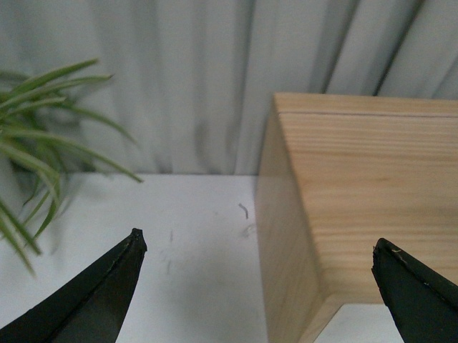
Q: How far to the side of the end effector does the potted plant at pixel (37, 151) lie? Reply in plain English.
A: Relative to the jaws, the side-to-side position of the potted plant at pixel (37, 151) is 28.4 cm left.
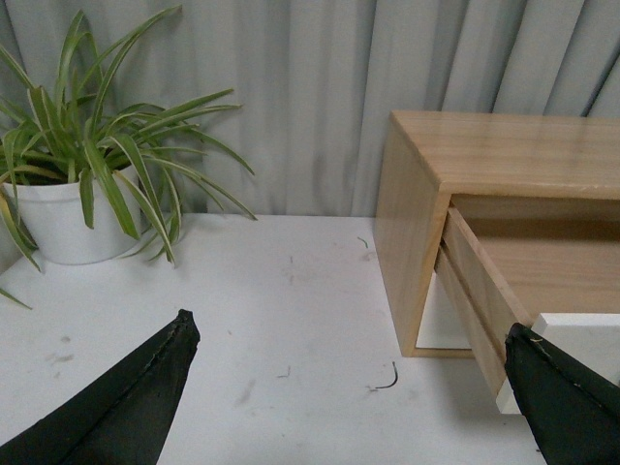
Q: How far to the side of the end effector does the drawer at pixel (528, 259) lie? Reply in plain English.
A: Relative to the jaws, the side-to-side position of the drawer at pixel (528, 259) is 21.9 cm right.
